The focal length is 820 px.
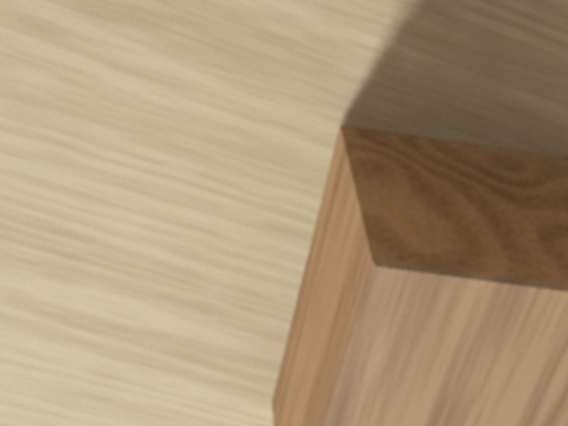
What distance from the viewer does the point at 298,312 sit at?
185 mm

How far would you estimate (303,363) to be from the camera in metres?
0.171

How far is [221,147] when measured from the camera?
0.554ft

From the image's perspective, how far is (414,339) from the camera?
0.135 m

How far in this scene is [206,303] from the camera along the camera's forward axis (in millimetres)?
190

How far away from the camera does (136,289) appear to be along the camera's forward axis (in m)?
0.187

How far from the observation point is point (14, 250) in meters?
0.180
